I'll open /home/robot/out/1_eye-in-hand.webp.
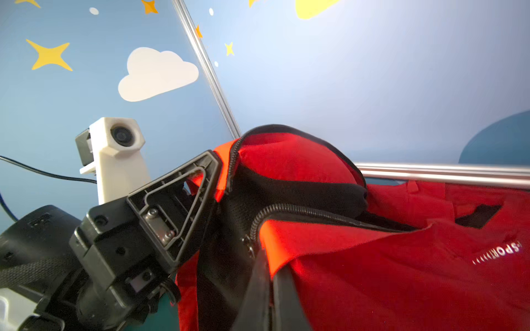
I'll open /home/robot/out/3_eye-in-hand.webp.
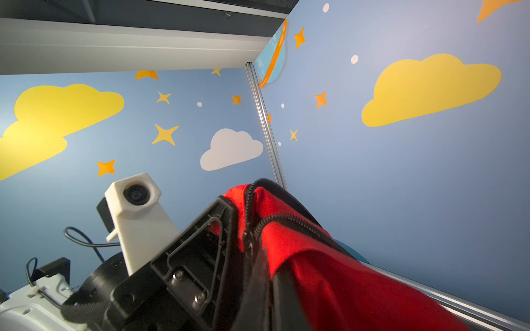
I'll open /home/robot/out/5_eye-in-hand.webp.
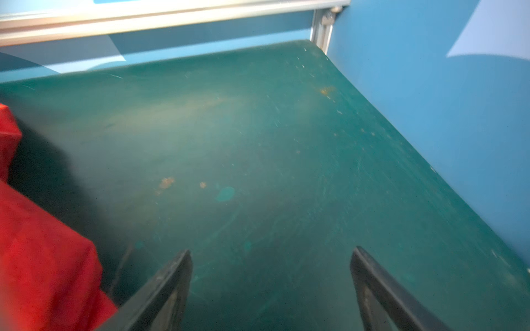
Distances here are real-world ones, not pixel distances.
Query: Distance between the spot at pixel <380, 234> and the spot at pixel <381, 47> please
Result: Roughly 10.7 in.
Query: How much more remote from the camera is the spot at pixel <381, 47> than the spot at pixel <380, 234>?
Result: 4.9 in, approximately.
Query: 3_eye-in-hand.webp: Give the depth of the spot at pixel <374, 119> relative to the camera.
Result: Looks like 20.1 in.
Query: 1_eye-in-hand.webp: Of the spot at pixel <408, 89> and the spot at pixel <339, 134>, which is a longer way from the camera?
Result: I think the spot at pixel <339, 134>.
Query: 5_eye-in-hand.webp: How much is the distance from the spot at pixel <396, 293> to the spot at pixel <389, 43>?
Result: roughly 12.9 in
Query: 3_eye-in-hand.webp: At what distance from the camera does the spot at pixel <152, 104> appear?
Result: It's roughly 28.7 in from the lens.
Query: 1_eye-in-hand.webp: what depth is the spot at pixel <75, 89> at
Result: That's 22.3 in.
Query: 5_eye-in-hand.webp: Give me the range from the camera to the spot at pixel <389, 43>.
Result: I'd estimate 11.1 in.
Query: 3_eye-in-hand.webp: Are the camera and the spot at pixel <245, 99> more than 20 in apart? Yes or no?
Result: Yes
